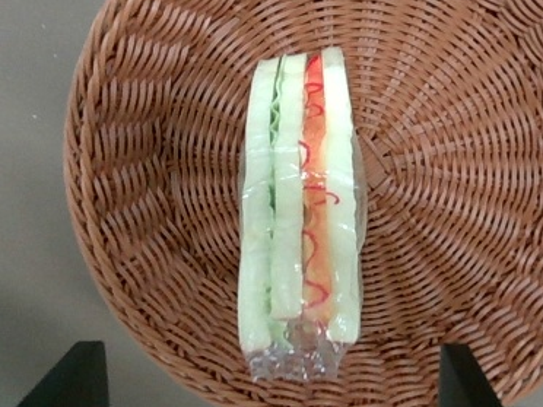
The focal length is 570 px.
Going straight from point (495, 187) to the basket at (505, 105) covers 45 mm.
Comparing point (291, 143) with point (495, 187), the object at greater depth is point (495, 187).
The camera's distance to the basket at (505, 105) comes out to 293 mm.
For point (264, 212) versus point (457, 171), closer to the camera is point (264, 212).
